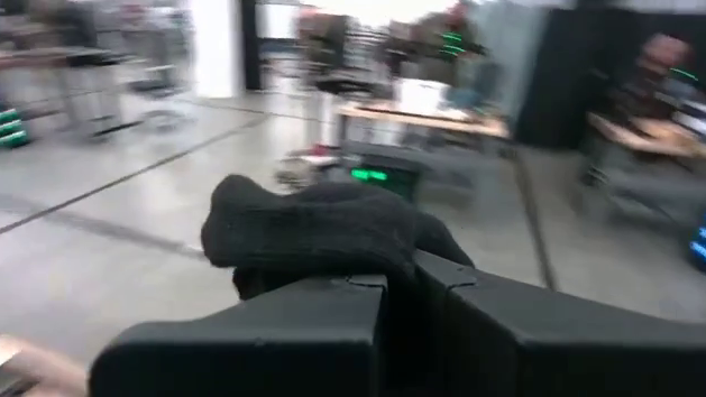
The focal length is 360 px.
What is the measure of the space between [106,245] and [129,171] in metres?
1.476

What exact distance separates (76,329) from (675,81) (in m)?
4.346

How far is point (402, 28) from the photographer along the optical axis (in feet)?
10.016

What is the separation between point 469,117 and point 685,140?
1.481m

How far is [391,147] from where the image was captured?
10.739ft

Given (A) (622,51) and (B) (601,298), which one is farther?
(A) (622,51)

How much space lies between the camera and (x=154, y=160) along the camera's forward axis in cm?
413.6

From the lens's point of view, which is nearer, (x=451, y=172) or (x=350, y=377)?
(x=350, y=377)

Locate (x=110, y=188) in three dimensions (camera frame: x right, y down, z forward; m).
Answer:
(-2.323, -0.092, 3.464)

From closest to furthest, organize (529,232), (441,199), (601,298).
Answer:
(601,298), (529,232), (441,199)

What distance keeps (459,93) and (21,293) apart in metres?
3.369

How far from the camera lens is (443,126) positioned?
292.7 cm

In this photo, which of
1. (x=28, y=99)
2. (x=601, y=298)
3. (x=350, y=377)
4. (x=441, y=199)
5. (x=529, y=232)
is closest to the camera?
(x=350, y=377)

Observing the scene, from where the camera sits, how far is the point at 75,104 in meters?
4.770

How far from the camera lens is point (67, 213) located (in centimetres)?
301.8

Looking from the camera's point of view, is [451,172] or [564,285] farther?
[451,172]

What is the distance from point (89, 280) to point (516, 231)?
311.7cm

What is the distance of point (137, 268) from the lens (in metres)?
2.415

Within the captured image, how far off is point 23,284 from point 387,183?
2.558m

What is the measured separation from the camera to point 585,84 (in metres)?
3.375

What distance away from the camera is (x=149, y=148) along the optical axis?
4.500 meters

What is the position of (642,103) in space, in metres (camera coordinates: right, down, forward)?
(2.273, -0.745, 2.806)

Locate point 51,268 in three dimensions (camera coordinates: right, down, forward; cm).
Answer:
(-198.9, 46.2, 237.8)
